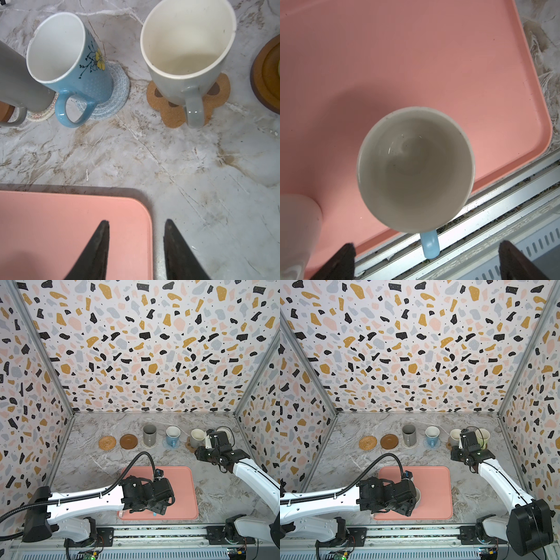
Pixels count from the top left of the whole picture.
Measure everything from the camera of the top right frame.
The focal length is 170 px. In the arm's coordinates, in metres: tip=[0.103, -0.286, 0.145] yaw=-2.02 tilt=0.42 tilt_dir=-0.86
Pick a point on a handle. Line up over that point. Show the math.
Handle: pixel (431, 246)
Spot straight below the gripper: (415, 224)
Gap right in the image ≈ 0.013 m
Gap up in the image ≈ -0.020 m
Image right, in the arm's axes = (cos(yaw), sin(yaw)) = (cos(-2.02), sin(-2.02)) = (-0.434, -0.901)
Image up, in the arm's axes = (-sin(yaw), cos(yaw)) = (0.901, -0.434)
Move = gap right * image right + gap up * image up = 0.013 * (-0.434, -0.901) + (-0.020) * (0.901, -0.434) = (-0.024, -0.003) m
New position = tip + move = (0.103, -0.286) + (-0.024, -0.003) = (0.079, -0.289) m
Distance to move = sqrt((-0.024)^2 + (-0.003)^2) = 0.024 m
Lined up before the move (within 0.02 m)? 0.024 >= 0.02, so no
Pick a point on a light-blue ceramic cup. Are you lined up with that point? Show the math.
Light-blue ceramic cup: pixel (416, 168)
Spot straight below the gripper: (415, 224)
Gap right in the image ≈ 0.014 m
Gap up in the image ≈ 0.023 m
Image right, in the arm's axes = (cos(yaw), sin(yaw)) = (cos(-2.02), sin(-2.02)) = (-0.434, -0.901)
Image up, in the arm's axes = (-sin(yaw), cos(yaw)) = (0.901, -0.434)
Move = gap right * image right + gap up * image up = 0.014 * (-0.434, -0.901) + 0.023 * (0.901, -0.434) = (0.015, -0.023) m
New position = tip + move = (0.103, -0.286) + (0.015, -0.023) = (0.118, -0.309) m
Distance to move = sqrt(0.015^2 + (-0.023)^2) = 0.027 m
Lined up (within 0.02 m)? 0.027 >= 0.02, so no
